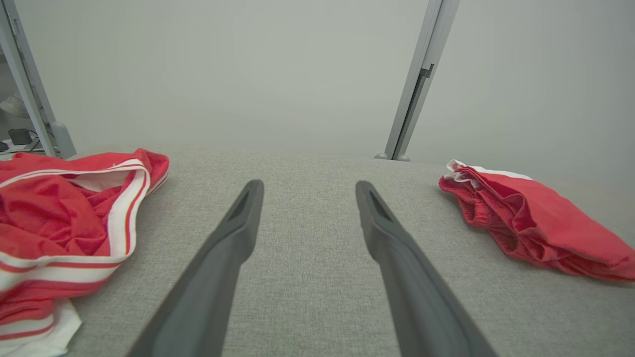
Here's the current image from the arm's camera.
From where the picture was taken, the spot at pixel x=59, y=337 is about 141 millimetres away.
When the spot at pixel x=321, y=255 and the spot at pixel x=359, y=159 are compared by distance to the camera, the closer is the spot at pixel x=321, y=255.
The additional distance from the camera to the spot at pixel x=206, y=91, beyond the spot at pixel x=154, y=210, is 395 millimetres.
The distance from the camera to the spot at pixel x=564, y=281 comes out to 227 millimetres.
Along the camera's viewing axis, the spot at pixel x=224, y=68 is 617 millimetres out.
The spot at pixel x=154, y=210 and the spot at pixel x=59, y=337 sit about 128 millimetres from each other.
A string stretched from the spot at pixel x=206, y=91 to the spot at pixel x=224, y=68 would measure 85 millimetres.
